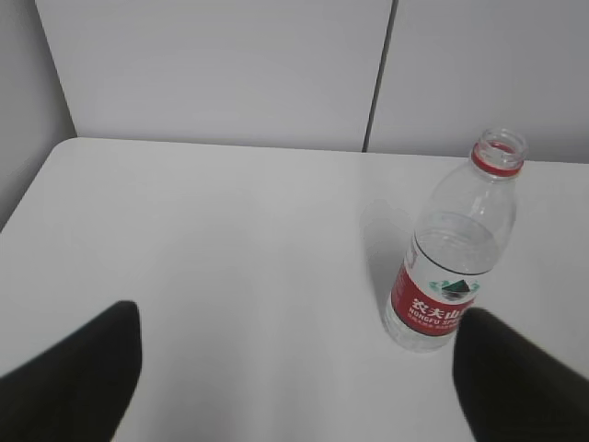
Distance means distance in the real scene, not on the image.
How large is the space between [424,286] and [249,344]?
16.4 centimetres

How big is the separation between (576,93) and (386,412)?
0.481m

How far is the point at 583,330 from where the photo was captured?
0.438m

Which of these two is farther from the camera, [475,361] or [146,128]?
[146,128]

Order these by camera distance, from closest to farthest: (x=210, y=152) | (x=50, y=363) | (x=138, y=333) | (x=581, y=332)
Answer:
(x=50, y=363) < (x=138, y=333) < (x=581, y=332) < (x=210, y=152)

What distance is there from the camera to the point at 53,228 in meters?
0.500

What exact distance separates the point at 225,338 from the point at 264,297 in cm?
5.6

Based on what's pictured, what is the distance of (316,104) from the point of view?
0.593 meters

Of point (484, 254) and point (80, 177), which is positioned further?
point (80, 177)

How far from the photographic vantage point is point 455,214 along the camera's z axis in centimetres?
31.4

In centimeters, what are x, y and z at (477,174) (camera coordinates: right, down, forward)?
(11.9, -2.0, 29.7)

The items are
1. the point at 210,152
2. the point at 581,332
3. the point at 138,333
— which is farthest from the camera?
the point at 210,152

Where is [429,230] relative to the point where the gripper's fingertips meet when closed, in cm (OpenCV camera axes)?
(9.6, -1.7, 21.3)

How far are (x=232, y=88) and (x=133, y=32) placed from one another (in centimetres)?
12.8

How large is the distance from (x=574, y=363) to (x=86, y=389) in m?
0.449

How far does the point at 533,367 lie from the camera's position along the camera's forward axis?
0.088 metres

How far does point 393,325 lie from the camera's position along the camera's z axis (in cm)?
41.1

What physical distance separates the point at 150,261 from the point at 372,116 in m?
0.340

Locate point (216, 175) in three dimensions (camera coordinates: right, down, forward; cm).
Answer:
(-10.0, -3.9, 58.4)

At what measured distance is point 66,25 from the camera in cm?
52.3

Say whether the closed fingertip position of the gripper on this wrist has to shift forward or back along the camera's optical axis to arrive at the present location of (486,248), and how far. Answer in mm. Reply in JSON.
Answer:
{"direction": "forward", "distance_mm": 195}

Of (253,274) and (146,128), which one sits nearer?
(253,274)

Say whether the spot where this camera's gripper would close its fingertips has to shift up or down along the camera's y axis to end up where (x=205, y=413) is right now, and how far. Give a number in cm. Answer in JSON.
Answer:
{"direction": "down", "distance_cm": 13.0}

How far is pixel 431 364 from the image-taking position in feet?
1.326

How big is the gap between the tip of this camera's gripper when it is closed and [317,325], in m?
0.318

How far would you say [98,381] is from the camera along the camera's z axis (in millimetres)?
94

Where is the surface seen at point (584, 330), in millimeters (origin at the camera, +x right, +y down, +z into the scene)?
(279, 119, 438)
